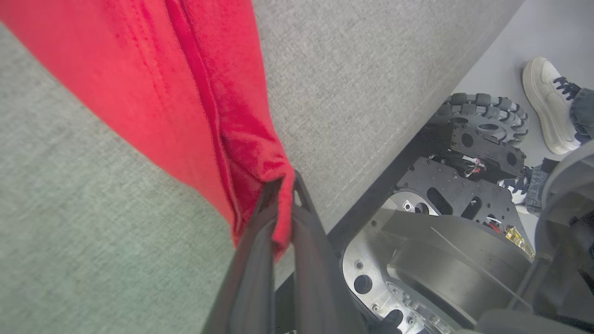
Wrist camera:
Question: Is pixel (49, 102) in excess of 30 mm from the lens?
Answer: yes

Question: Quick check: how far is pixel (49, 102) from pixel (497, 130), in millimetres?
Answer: 568 mm

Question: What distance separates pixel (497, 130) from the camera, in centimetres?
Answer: 40.6 cm

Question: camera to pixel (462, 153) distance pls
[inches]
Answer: 14.4 in

